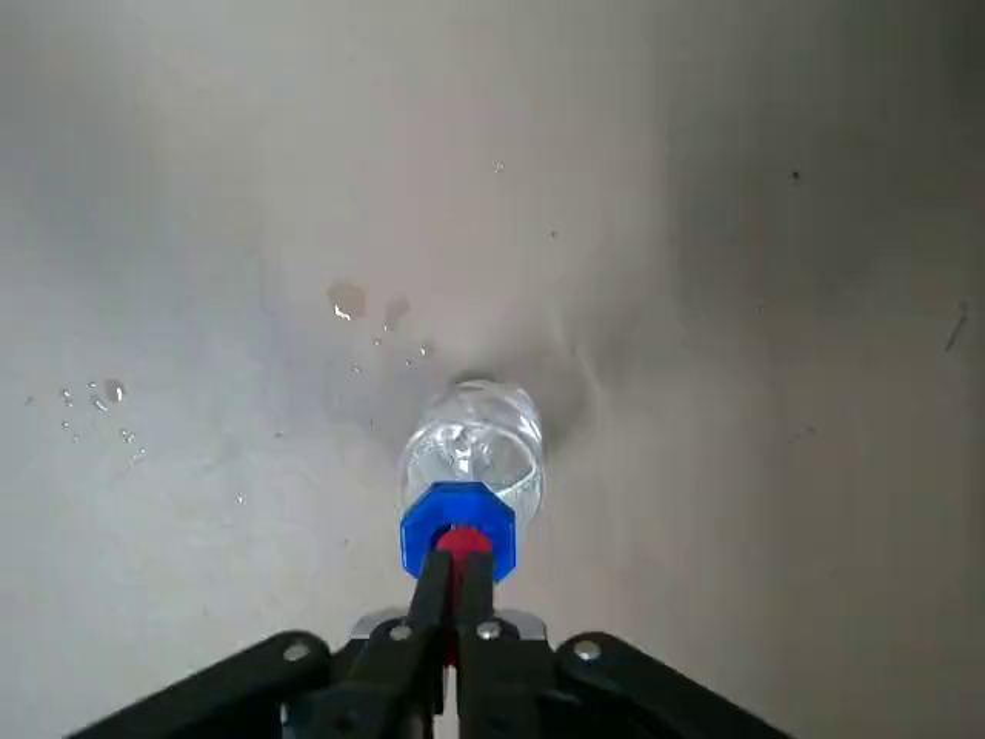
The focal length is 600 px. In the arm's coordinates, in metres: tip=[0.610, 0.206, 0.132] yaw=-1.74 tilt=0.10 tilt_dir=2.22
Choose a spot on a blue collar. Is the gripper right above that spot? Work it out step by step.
Blue collar: pixel (454, 519)
Where the gripper would land: (494, 438)
Offset right in the picture ≈ -0.004 m
Offset up in the picture ≈ 0.008 m, after correcting for the viewing angle (in raw pixels, the point is below the landing spot)
Picture right, in the arm's axes = (cos(yaw), sin(yaw)) = (cos(-1.74), sin(-1.74)) = (-0.168, -0.986)
Picture up, in the arm's axes = (-sin(yaw), cos(yaw)) = (0.986, -0.168)
Move = offset right × picture right + offset up × picture up = -0.004 × (-0.168, -0.986) + 0.008 × (0.986, -0.168) = (0.009, 0.003) m
New position = tip + move = (0.610, 0.206) + (0.009, 0.003) = (0.619, 0.209) m
Length of the move = √(0.009² + 0.003²) = 0.009 m
Lined up (within 0.02 m)? 0.009 < 0.02, so yes
